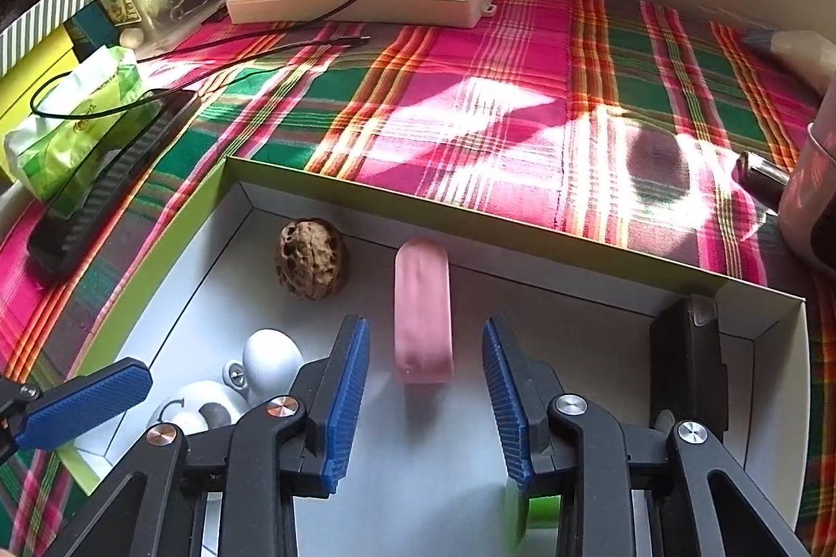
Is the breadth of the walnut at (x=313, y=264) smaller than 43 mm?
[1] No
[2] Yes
2
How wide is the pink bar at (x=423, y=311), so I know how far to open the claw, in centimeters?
1.8 cm
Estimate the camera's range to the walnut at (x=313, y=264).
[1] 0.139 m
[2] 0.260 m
1
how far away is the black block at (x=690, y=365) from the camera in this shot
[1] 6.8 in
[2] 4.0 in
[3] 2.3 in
2
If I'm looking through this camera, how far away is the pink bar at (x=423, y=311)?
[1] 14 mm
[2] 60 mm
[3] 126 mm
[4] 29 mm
3
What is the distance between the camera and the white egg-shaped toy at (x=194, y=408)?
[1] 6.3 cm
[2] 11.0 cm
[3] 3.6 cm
2
